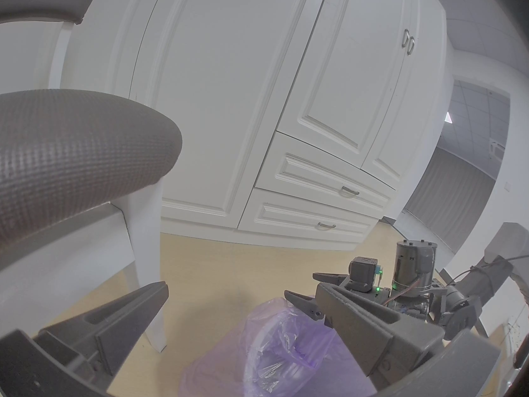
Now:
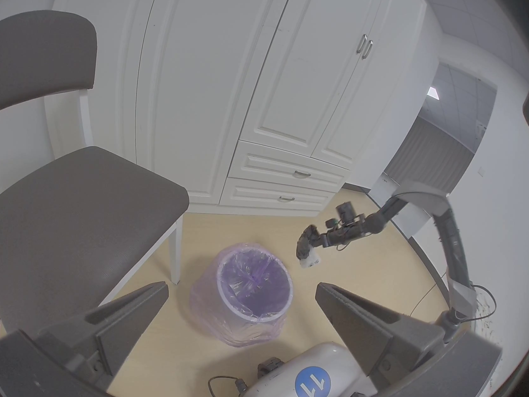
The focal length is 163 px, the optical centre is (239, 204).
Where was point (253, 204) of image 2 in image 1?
[283, 232]
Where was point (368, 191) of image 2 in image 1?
[393, 222]
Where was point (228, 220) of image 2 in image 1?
[248, 253]
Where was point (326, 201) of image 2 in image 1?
[367, 230]
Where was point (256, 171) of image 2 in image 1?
[294, 182]
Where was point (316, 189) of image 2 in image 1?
[360, 214]
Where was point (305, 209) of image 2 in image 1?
[344, 240]
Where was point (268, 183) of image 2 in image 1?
[307, 203]
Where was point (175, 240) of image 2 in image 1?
hidden
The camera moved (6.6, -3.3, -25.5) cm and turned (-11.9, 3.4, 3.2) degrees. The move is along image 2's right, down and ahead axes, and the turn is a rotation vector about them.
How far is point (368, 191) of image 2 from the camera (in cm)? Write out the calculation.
Match in image 1: (393, 222)
Lens distortion: too large to triangulate
Estimated depth ≈ 218.6 cm
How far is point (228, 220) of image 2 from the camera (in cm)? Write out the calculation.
Match in image 1: (248, 253)
Lens distortion: small
Corrected for the turn = (248, 253) rotated by (11.9, -3.4, -3.2) degrees = (240, 217)
Disparity in x = 240 - 228 = 12 px
Pixels from centre = 240 - 239 = 1 px
Depth = (focal length * move right - pixels from centre * move ahead) / disparity = (163 * 6.6 - 1 * (-25.5)) / 12 = (1075.8 - (-25.5)) / 12 = 1101.3 / 12 = 91.8 cm
